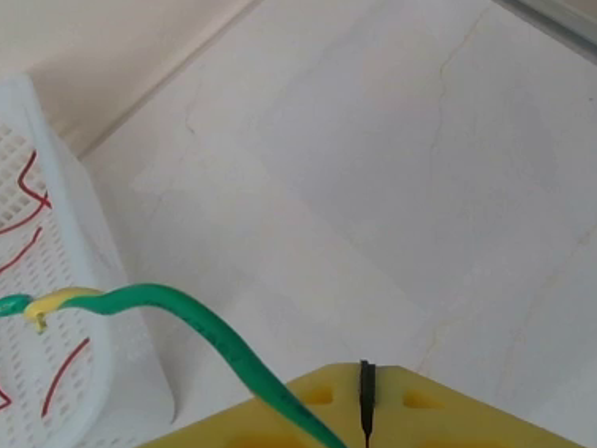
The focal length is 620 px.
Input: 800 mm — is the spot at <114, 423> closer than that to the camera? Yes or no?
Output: yes
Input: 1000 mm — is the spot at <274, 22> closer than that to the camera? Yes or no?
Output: yes
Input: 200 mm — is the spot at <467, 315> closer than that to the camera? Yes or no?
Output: no
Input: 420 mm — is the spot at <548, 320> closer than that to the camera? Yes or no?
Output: yes
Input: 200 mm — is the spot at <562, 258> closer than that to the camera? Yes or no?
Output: no
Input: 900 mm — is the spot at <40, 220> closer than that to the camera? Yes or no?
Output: yes
